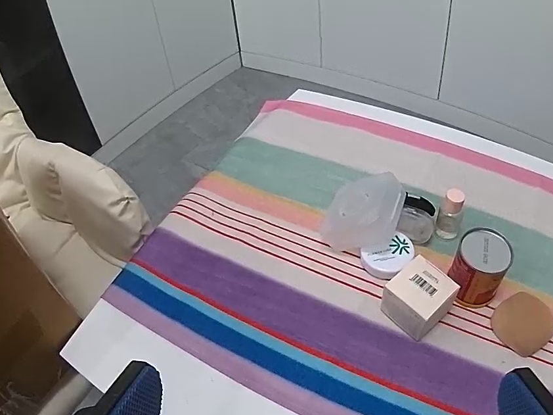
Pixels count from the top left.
Going to the red can at (x=480, y=266) after the cream armchair at (x=79, y=221), would the gripper head right or left?

Right.

Which is more likely to get stuck when fed through a small hole, the red can at (x=480, y=266) or the striped cloth at (x=239, y=280)?

The striped cloth.

Someone mistakenly called the bigger of these two the smaller one. Which did they call smaller, the red can at (x=480, y=266) or the striped cloth at (x=239, y=280)?

The striped cloth.

To increase the gap between the cream armchair at (x=79, y=221) and the red can at (x=480, y=266) by moving only the cream armchair at (x=79, y=221), do I sweep it left or right in the image?

Left.

